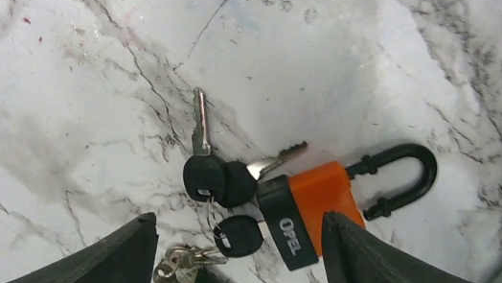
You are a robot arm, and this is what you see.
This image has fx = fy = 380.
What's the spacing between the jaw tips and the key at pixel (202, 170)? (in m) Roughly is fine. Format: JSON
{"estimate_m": 0.04}

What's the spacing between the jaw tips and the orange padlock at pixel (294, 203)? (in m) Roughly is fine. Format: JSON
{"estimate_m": 0.03}

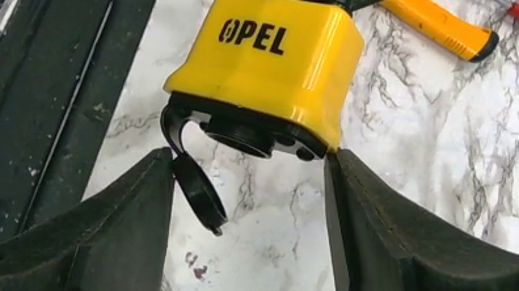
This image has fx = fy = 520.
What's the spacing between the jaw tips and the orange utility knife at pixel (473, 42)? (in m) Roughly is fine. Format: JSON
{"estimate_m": 0.36}

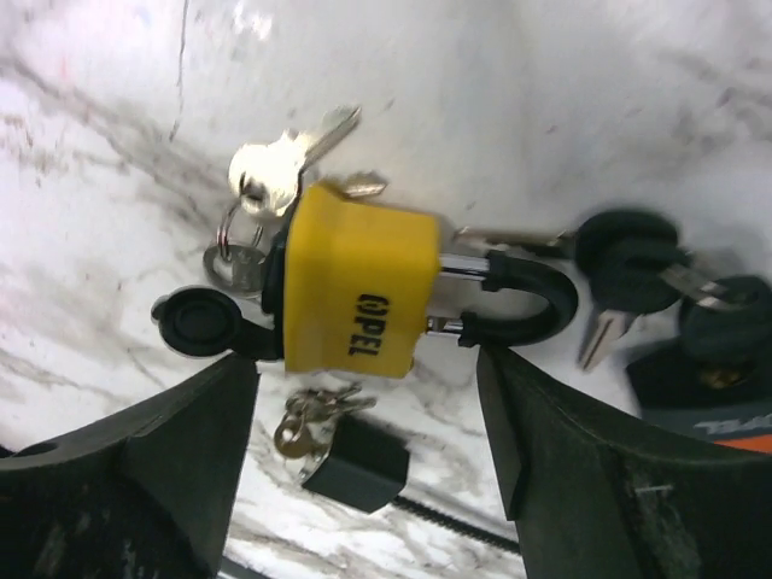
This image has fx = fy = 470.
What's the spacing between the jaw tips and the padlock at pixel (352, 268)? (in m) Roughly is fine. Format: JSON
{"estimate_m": 0.05}

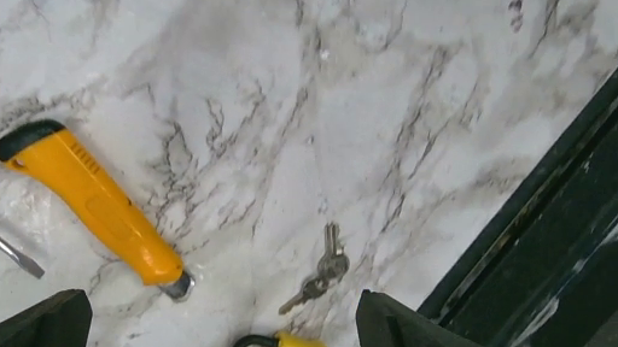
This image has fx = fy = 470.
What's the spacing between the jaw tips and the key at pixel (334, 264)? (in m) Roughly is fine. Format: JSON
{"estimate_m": 0.20}

